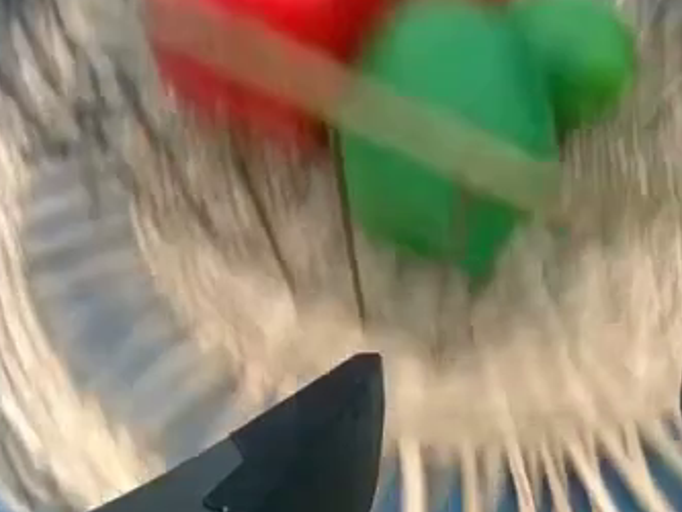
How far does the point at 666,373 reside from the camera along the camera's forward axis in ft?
0.661

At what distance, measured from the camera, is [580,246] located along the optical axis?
0.228 metres

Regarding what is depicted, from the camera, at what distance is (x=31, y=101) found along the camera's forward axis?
0.258 meters

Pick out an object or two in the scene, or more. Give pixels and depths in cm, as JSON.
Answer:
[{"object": "basket", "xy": [513, 361], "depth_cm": 20.3}]

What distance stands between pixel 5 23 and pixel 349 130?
0.503ft

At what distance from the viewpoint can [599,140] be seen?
0.259m

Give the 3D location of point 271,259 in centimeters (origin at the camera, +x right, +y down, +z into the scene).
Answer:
(-2.2, 0.1, 22.7)

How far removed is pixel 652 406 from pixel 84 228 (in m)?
0.191

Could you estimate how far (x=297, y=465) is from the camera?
72 mm

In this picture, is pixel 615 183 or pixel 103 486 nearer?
pixel 103 486

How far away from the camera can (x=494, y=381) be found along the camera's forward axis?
200 millimetres

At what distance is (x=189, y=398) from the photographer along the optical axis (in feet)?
0.660

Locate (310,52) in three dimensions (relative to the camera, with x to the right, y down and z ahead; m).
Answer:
(-0.008, -0.061, 0.204)

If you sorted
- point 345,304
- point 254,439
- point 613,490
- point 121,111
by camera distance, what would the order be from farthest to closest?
point 121,111, point 345,304, point 613,490, point 254,439

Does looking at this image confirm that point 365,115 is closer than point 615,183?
Yes

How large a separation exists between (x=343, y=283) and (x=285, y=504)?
15.3 centimetres

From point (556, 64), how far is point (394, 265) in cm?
9.2

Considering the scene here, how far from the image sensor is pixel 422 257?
216 millimetres
